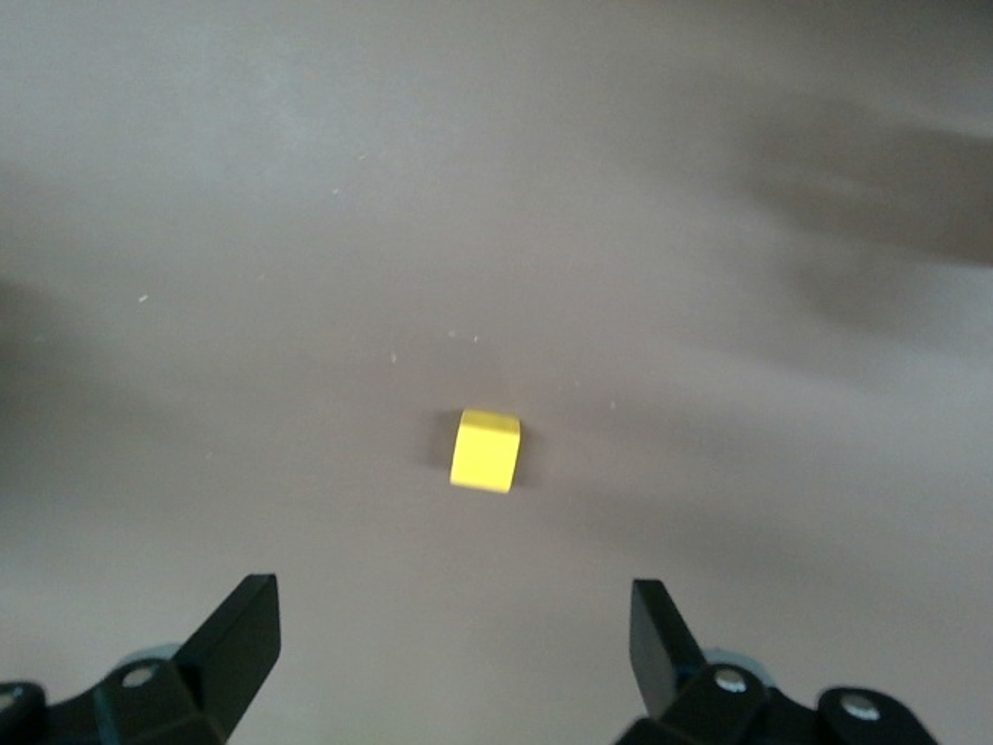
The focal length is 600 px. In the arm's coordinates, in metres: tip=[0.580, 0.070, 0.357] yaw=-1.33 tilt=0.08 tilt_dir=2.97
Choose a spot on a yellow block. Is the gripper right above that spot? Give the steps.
Yellow block: at (486, 452)
Where the gripper would land: (496, 367)
Offset right in the image ≈ -0.007 m
Offset up in the image ≈ -0.061 m
Image right, in the arm's axes = (cos(yaw), sin(yaw)) = (cos(-1.33), sin(-1.33)) = (0.238, -0.971)
Image up, in the arm's axes = (-sin(yaw), cos(yaw)) = (0.971, 0.238)
Move = offset right * image right + offset up * image up = -0.007 * (0.238, -0.971) + (-0.061) * (0.971, 0.238) = (-0.061, -0.008) m
Target = tip + move = (0.580, 0.070) + (-0.061, -0.008) = (0.519, 0.062) m
Distance to move = sqrt((-0.061)^2 + (-0.008)^2) = 0.062 m
Lined up (within 0.02 m)? 0.062 >= 0.02, so no
